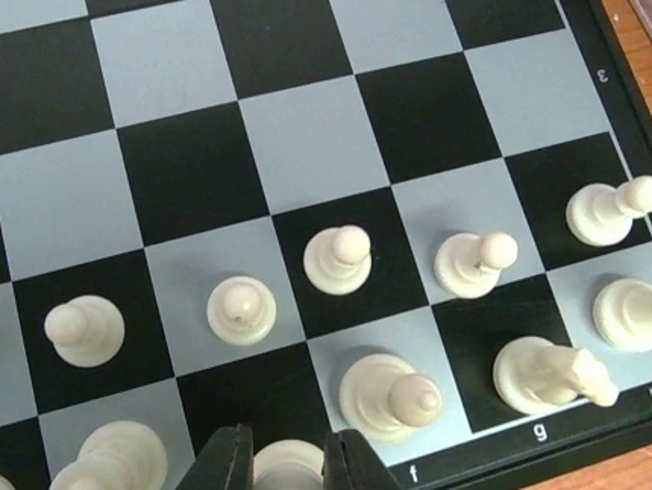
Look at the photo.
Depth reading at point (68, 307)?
Roughly 4.5 in.

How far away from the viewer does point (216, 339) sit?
Roughly 5.4 in.

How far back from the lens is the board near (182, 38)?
Roughly 6.0 in.

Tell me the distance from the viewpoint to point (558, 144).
Roughly 6.4 in.

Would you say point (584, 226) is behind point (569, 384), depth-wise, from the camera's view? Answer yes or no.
Yes.

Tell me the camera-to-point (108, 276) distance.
Roughly 5.4 in.

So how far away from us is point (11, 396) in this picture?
Roughly 5.0 in.

